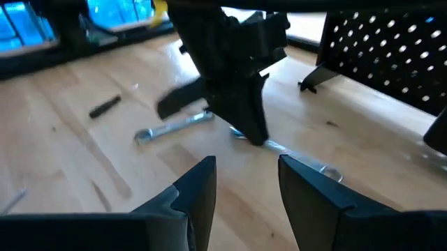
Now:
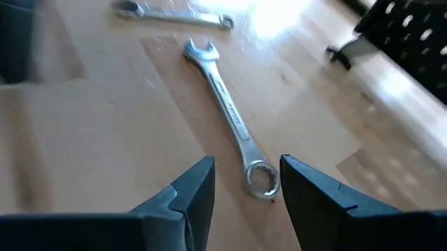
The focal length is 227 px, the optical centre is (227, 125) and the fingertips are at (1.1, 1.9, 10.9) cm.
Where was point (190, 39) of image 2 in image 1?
[188, 139]
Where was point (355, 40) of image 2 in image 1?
[314, 70]
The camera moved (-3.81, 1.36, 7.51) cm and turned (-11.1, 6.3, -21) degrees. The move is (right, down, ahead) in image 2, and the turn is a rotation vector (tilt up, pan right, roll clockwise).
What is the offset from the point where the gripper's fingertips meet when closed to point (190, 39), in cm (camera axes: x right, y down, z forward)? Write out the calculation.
Match in image 1: (188, 139)
Lens distortion: small
Corrected for the turn = (188, 139) rotated by (11.1, -6.3, 21) degrees = (167, 75)
Disparity in y = 75 - 39 = 36 px
Pixels from centre = 75 - 125 = -50 px
Depth = (focal length * move down - pixels from centre * move ahead) / disparity = (227 * 1.36 - (-50) * 7.51) / 36 = (308.72 - (-375.5)) / 36 = 684.22 / 36 = 19.0 cm
Right of the camera = (x - centre x) * depth / focal length = (190 - 227) * 19.0 / 227 = -3.1 cm
Down from the camera = (y - centre y) * depth / focal length = (39 - 125) * 19.0 / 227 = -7.2 cm
From the fingertips = (right, down, depth) - fingertips = (-3.1, -7.2, 19.0) - (1.1, 1.9, 10.9) = (-4.2, -9.1, 8.1) cm
Between the fingers? no
